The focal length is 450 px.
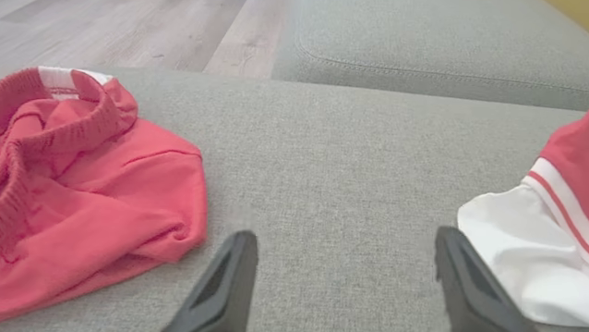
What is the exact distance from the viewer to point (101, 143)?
0.906 feet

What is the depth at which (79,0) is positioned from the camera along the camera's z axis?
1.849m

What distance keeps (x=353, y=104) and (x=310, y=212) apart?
0.166 meters

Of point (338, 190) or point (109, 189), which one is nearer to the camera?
point (109, 189)

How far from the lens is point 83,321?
19.9cm

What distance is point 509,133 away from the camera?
0.356 m

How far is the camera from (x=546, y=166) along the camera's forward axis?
0.720ft

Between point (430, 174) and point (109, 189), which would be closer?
point (109, 189)

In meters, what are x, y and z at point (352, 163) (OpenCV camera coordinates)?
(0.039, -0.002, 0.304)

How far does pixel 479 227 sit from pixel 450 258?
15.8cm

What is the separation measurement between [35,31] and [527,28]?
4.797ft

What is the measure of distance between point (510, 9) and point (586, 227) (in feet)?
2.241

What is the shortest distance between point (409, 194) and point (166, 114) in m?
0.197

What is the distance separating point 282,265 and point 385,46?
464 millimetres

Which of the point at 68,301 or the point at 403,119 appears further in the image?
the point at 403,119

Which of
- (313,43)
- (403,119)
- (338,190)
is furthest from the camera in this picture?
(313,43)

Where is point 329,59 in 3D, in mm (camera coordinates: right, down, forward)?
(47, -140, 609)

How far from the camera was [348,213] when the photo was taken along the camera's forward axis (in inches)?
10.22

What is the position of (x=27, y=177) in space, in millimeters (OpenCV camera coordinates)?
(-130, 6, 233)

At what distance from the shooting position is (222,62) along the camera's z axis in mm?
1427

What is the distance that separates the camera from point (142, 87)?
0.409 metres

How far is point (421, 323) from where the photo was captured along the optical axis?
0.652ft

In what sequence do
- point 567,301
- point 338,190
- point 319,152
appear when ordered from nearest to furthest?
point 567,301, point 338,190, point 319,152
